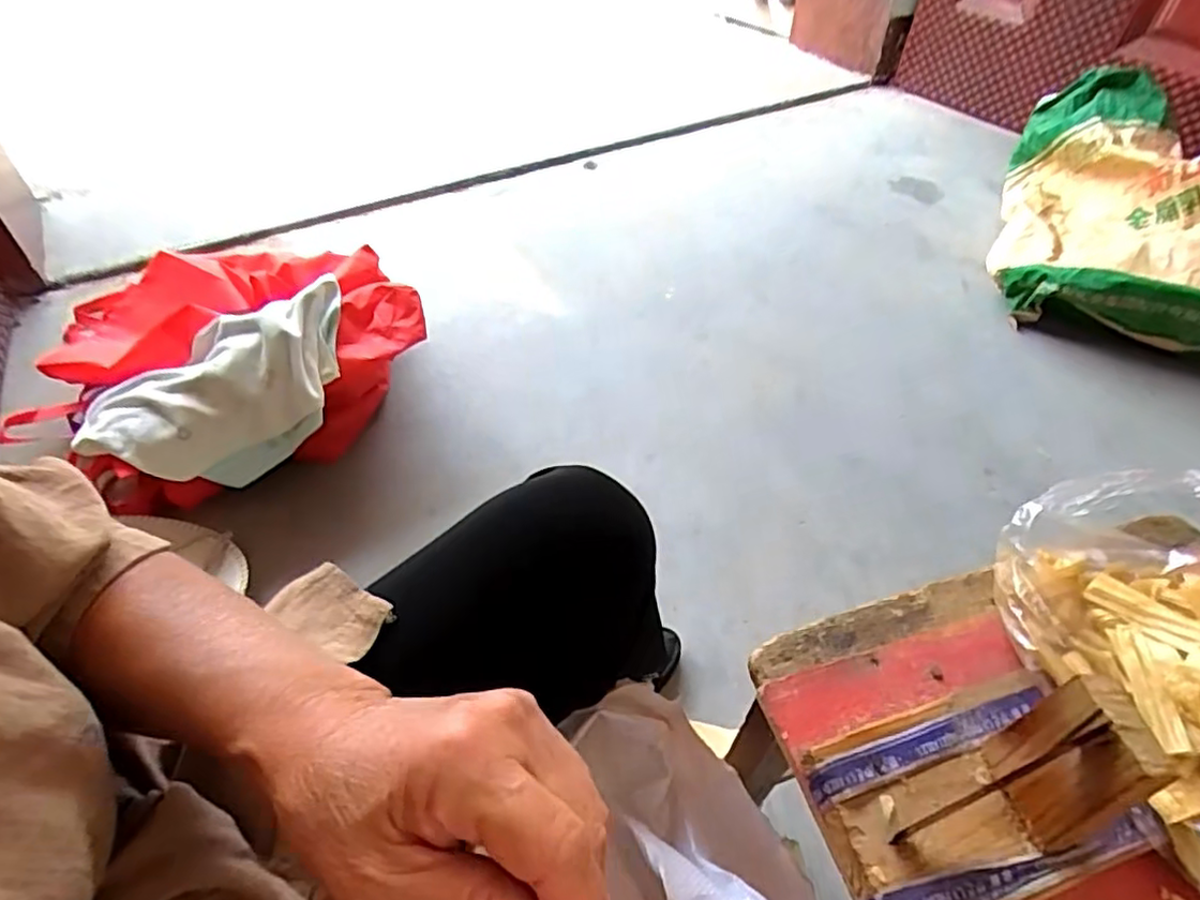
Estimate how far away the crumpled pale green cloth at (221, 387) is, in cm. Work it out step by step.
Endpoints: (76, 454), (338, 281)
Real size ~ 43.0 cm
Size in the image = sqrt((338 - 76)**2 + (454 - 281)**2) = 314 px
Focal length ~ 670 px
Distance = focal length * real size / size in the image = 670 * 43.0 / 314 = 91.8 cm
